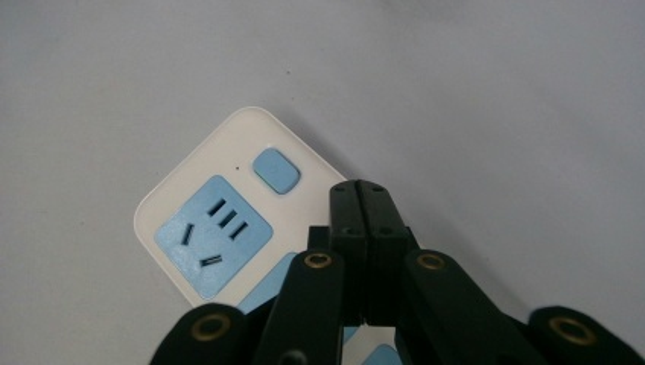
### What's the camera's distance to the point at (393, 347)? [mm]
About 101 millimeters from the camera.

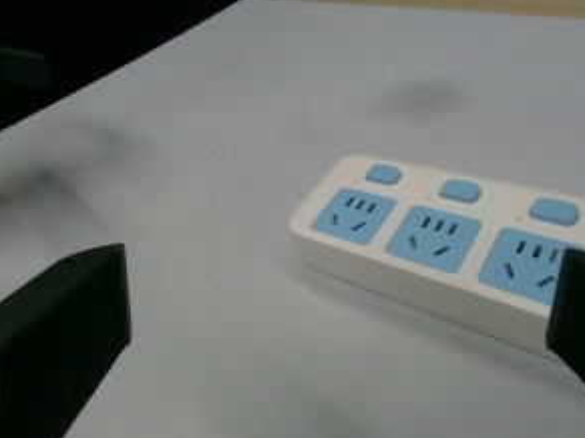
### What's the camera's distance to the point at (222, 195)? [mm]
About 311 millimeters from the camera.

